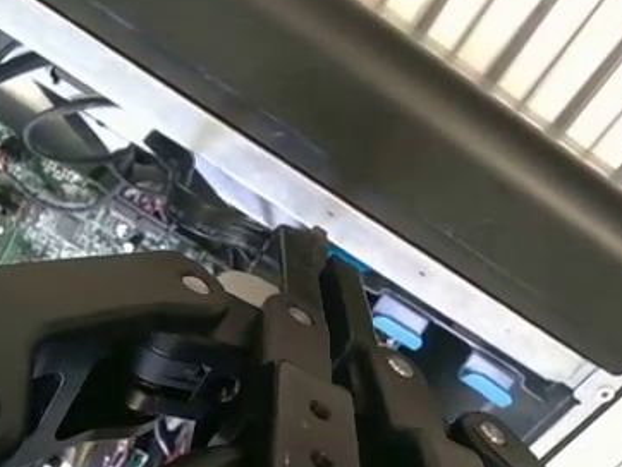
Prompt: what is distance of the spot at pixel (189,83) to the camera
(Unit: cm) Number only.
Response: 16.4

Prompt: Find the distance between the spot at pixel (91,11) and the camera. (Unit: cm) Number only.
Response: 16.1

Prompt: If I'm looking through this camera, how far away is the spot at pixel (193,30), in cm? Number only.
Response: 16.0

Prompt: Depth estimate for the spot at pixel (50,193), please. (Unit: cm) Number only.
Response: 34.3

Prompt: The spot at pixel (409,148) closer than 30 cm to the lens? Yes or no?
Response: yes

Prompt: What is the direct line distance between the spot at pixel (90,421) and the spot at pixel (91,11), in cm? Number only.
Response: 10.2

